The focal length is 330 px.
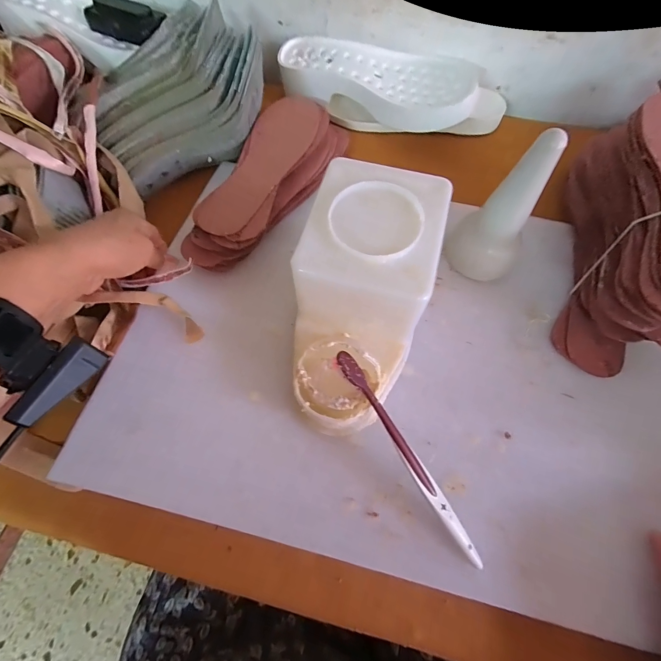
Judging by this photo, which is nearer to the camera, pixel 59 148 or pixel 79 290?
pixel 79 290

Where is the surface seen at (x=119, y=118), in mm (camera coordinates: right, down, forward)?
(-244, -245, 387)

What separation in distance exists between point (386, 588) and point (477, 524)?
0.283 ft

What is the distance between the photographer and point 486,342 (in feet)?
1.048

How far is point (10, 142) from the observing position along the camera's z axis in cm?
31.3

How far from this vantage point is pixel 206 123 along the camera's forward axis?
379mm

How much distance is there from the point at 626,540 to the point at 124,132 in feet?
1.993

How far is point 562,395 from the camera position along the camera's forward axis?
30.4 centimetres

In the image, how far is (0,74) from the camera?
37.0 cm

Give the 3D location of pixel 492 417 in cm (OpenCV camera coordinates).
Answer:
(14.4, 7.8, 29.8)

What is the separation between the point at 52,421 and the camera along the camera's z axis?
30.6 centimetres

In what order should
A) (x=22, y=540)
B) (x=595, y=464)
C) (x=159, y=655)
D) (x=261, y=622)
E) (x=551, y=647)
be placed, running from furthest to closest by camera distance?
(x=22, y=540)
(x=261, y=622)
(x=159, y=655)
(x=595, y=464)
(x=551, y=647)

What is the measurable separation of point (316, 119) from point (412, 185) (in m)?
0.227

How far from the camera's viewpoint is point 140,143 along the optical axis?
0.373 meters

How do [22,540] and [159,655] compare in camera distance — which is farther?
[22,540]

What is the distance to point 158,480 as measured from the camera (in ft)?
0.905

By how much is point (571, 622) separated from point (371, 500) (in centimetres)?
15.7

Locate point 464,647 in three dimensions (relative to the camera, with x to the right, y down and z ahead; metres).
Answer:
(0.096, 0.227, 0.239)

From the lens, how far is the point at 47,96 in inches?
16.68

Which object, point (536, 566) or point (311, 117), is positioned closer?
point (536, 566)

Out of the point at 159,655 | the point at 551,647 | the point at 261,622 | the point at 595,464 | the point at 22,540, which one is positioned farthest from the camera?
the point at 22,540

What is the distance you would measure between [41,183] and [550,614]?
0.548 m

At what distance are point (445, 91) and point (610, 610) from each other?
1.697 feet
